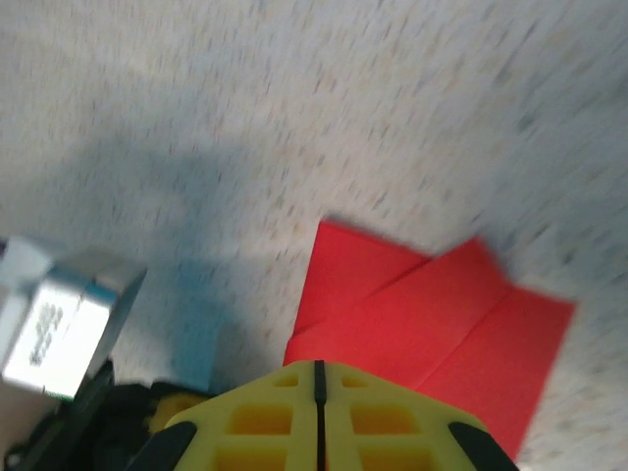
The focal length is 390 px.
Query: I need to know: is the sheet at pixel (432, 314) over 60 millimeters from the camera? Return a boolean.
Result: True
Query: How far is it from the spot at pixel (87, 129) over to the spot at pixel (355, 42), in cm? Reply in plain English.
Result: As the crow flies, the spot at pixel (87, 129) to the spot at pixel (355, 42) is 23.5 centimeters.
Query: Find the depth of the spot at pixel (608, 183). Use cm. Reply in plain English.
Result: The distance between the lens and the spot at pixel (608, 183) is 10.7 centimeters.
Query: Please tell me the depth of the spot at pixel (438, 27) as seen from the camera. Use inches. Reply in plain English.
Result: Looking through the camera, the spot at pixel (438, 27) is about 5.3 inches away.
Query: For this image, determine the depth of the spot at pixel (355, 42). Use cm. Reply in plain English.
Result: The spot at pixel (355, 42) appears at a camera distance of 15.5 centimeters.
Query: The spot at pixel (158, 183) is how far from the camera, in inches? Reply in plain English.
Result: Seen from the camera, the spot at pixel (158, 183) lies at a depth of 9.3 inches.
